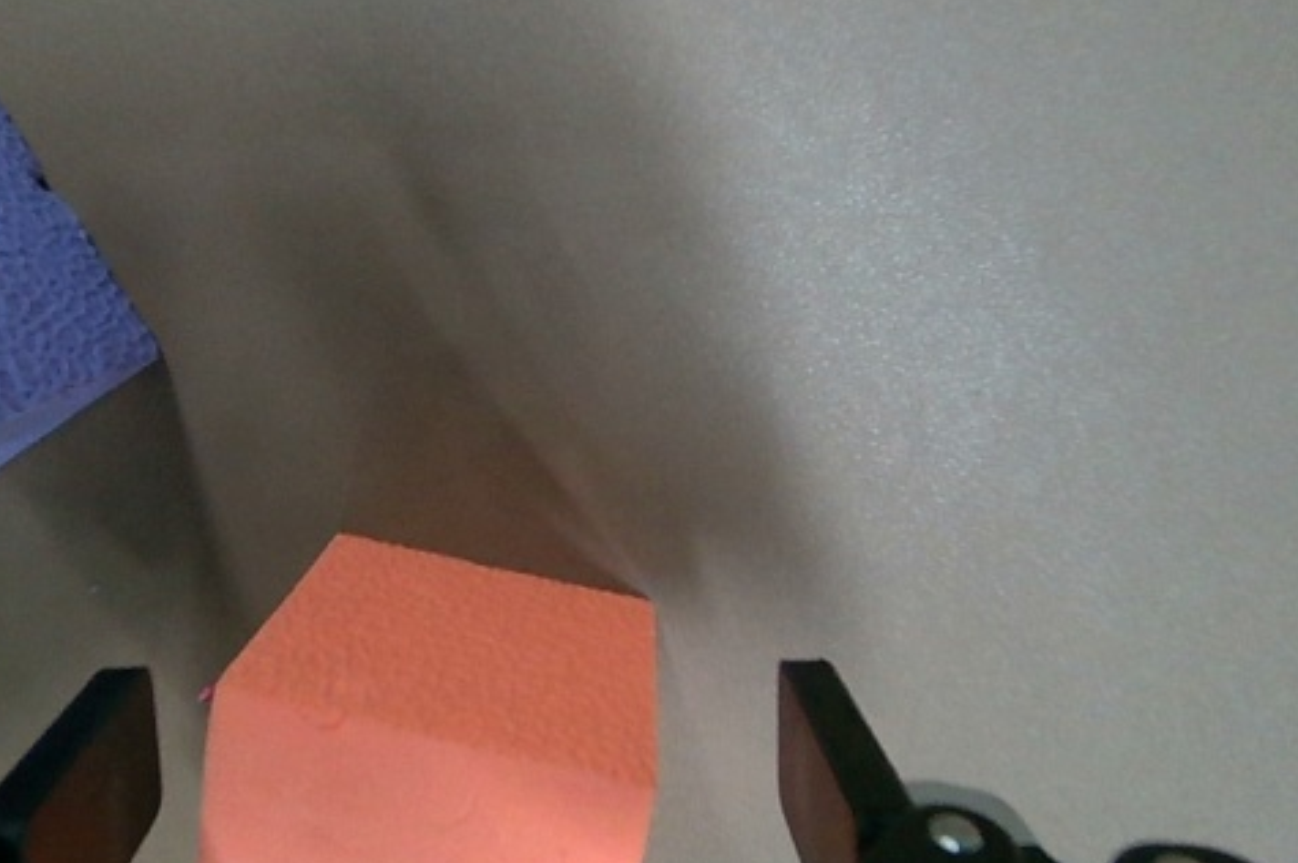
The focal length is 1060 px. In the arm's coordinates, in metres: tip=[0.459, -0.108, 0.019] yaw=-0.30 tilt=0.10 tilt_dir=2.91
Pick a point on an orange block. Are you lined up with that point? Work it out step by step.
Orange block: pixel (430, 766)
Spot straight below the gripper: (469, 678)
Error right in the image ≈ 0.000 m
Error up in the image ≈ 0.005 m (measured in the arm's xy plane; from this camera angle, the point appears below the landing spot)
Image right, in the arm's axes = (cos(yaw), sin(yaw)) = (cos(-0.30), sin(-0.30)) = (0.955, -0.296)
Image up, in the arm's axes = (-sin(yaw), cos(yaw)) = (0.296, 0.955)
Move = error right * image right + error up * image up = 0.000 * (0.955, -0.296) + 0.005 * (0.296, 0.955) = (0.001, 0.005) m
Target = tip + move = (0.459, -0.108) + (0.001, 0.005) = (0.460, -0.103) m
Length of the move = sqrt(0.001^2 + 0.005^2) = 0.005 m
Lined up (within 0.02 m)? 0.005 < 0.02, so yes
